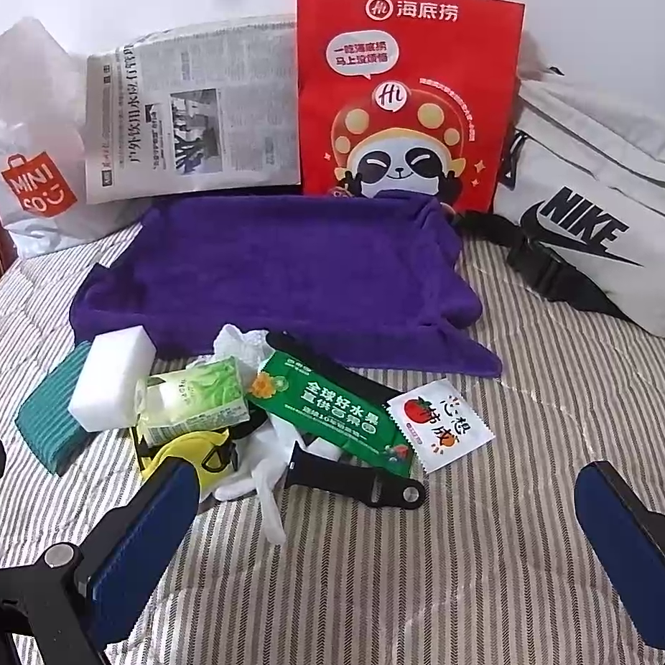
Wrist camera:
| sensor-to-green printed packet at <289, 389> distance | 30.3 cm |
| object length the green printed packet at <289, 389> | 12.3 cm |
